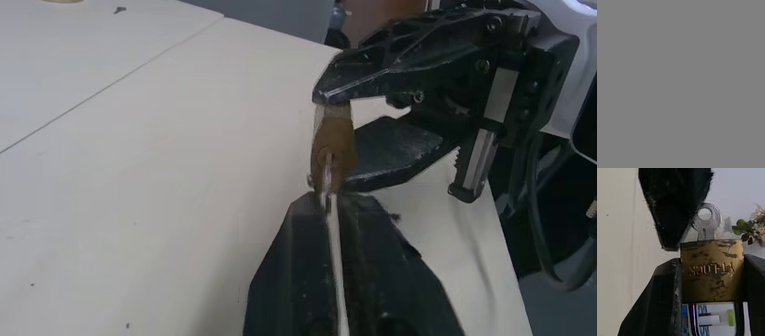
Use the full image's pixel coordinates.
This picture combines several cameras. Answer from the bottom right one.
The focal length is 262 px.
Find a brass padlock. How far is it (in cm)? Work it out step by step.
Location: (711, 271)
Edges: (711, 240), (713, 302)
Span in pixels = √((713 - 711)² + (302 - 240)²) = 62 px
True span ≈ 2.3 cm
Depth = focal length × true span / span in pixels = 262 × 2.3 / 62 = 9.7 cm
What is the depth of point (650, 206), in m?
0.089
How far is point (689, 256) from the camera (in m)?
0.098
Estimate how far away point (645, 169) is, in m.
0.086
